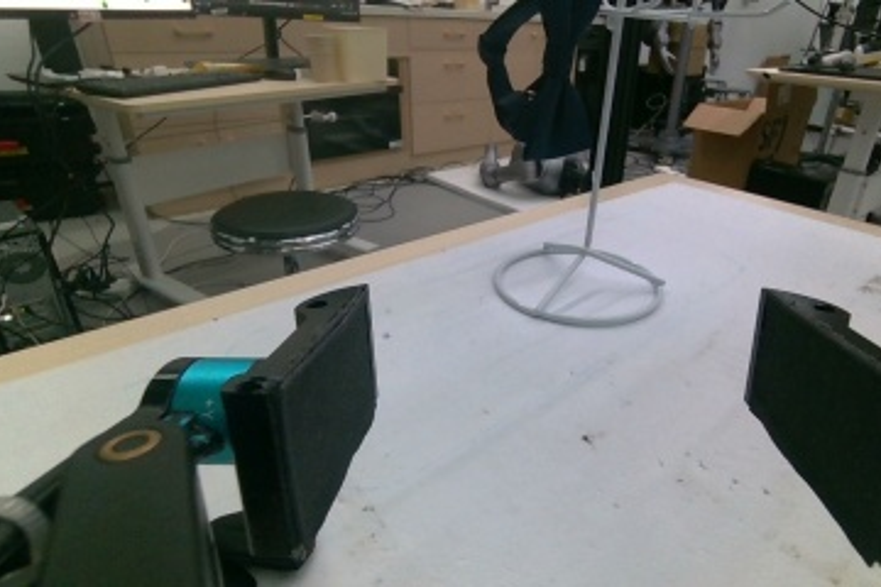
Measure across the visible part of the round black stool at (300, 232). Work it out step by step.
Physical span ≈ 28.6 cm
Edge pixels: (211, 232), (353, 232)
Span in the image = 353 − 211 = 142 px
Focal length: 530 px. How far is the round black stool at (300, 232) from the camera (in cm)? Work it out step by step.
Depth = focal length × physical span ÷ span in the image = 530 × 28.6 ÷ 142 = 106.7 cm
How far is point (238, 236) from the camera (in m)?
1.079
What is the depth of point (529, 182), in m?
2.545
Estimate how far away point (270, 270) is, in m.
1.847
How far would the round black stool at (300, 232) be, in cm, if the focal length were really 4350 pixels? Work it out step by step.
Depth = focal length × physical span ÷ span in the image = 4350 × 28.6 ÷ 142 = 876.1 cm
